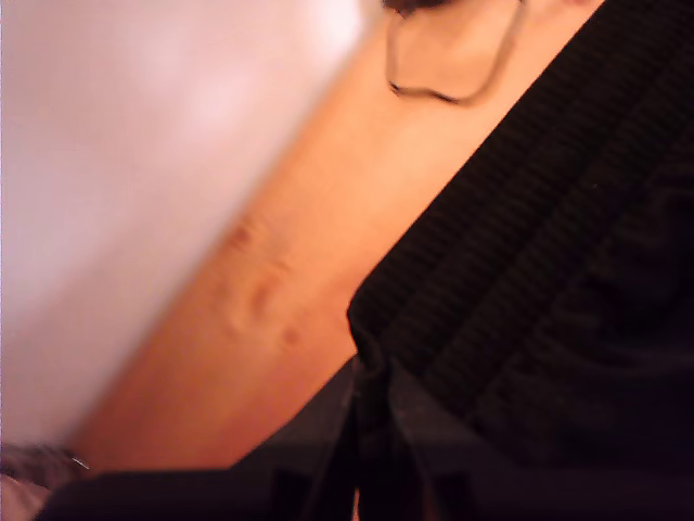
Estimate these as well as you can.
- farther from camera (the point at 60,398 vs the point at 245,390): the point at 60,398
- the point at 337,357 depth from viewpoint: 35 centimetres
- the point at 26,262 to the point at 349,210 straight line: 26 centimetres
